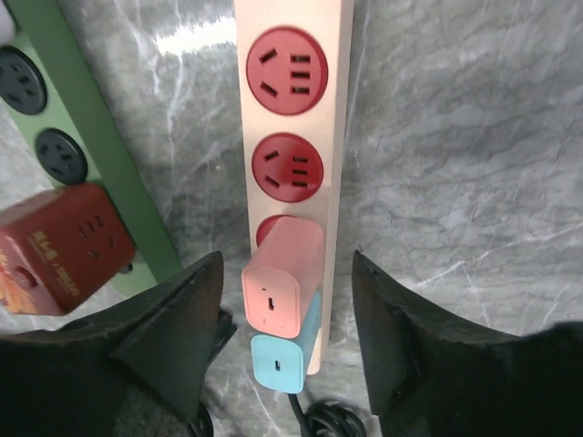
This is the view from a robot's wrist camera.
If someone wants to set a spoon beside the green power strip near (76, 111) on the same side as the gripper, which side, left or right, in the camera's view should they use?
right
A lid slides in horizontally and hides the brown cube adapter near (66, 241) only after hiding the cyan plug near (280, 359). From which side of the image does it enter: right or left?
right
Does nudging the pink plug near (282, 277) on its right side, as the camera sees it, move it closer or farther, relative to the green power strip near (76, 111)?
closer
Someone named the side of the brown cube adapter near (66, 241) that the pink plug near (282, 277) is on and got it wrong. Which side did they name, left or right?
left
